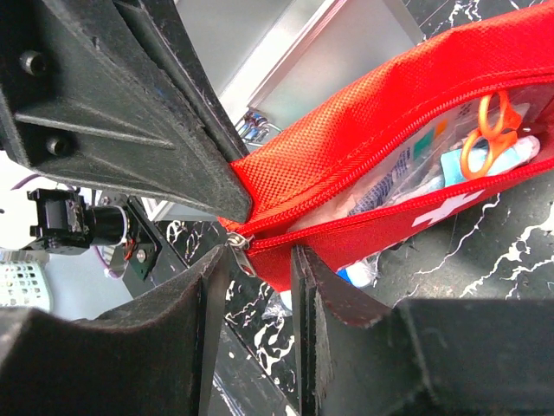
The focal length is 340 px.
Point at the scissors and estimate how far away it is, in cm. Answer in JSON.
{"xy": [500, 138], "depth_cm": 14.7}
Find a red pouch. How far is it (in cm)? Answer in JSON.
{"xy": [320, 156], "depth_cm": 11.3}
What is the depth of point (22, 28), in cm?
9.5
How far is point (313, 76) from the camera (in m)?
0.24
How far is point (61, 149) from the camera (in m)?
0.12
